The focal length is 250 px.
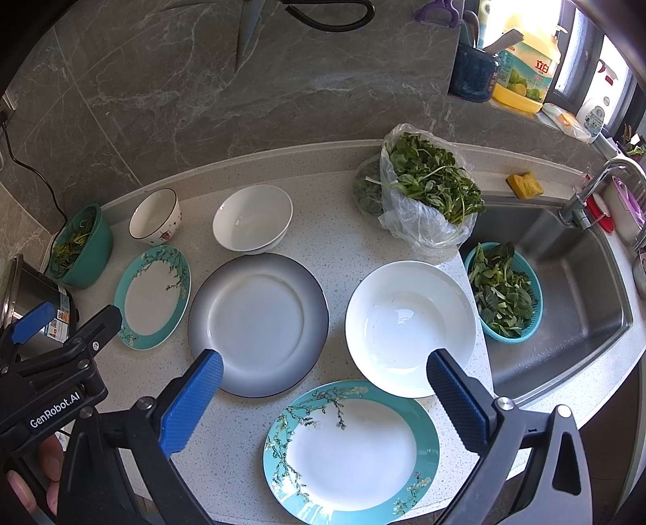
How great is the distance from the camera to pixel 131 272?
410 mm

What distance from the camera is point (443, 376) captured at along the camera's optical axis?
8.6cm

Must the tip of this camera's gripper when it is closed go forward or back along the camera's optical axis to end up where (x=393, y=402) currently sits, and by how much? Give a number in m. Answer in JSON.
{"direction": "forward", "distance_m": 0.156}

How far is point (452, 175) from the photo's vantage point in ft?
1.194

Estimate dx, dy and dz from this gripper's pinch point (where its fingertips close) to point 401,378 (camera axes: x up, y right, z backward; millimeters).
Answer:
(-103, 102, -171)

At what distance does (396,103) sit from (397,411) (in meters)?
0.517

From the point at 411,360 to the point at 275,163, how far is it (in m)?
0.432

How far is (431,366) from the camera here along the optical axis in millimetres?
97

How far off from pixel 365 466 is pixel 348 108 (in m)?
0.574

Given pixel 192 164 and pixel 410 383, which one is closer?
pixel 410 383

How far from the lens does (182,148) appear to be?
38.7 cm

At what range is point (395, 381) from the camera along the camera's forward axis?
0.978ft

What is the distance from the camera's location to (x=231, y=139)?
1.319 ft

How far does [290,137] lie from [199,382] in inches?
18.06

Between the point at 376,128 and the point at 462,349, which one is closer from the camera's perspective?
the point at 462,349

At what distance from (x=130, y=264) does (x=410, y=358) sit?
56.4 cm

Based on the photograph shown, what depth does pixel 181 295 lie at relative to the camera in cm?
38.2

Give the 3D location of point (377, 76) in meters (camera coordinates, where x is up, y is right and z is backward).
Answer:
(0.345, 0.093, -0.321)

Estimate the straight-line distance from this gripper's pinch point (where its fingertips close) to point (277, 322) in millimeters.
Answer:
241

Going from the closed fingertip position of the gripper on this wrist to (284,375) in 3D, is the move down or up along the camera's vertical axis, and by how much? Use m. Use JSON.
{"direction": "down", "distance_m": 0.102}

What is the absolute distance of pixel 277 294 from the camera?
1.236ft

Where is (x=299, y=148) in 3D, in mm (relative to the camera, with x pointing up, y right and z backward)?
(249, -48, -443)

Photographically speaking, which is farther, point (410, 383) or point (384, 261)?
point (384, 261)

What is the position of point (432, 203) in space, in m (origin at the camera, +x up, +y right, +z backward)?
(0.111, 0.169, -0.351)

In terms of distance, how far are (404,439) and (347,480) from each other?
0.314ft
